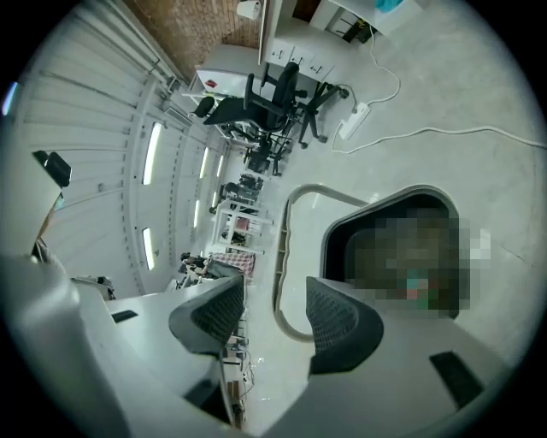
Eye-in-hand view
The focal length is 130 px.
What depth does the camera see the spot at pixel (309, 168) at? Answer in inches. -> Approximately 40.4 in.
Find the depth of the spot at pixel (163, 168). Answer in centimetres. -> Approximately 272.7 cm.
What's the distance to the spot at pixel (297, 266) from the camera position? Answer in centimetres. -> Approximately 87.0 cm.
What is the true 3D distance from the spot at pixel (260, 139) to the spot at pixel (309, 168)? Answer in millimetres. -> Approximately 1244 mm.
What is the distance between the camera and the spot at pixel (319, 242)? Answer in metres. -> Approximately 0.685 m.
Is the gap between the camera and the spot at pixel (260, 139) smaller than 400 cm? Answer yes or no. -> Yes.
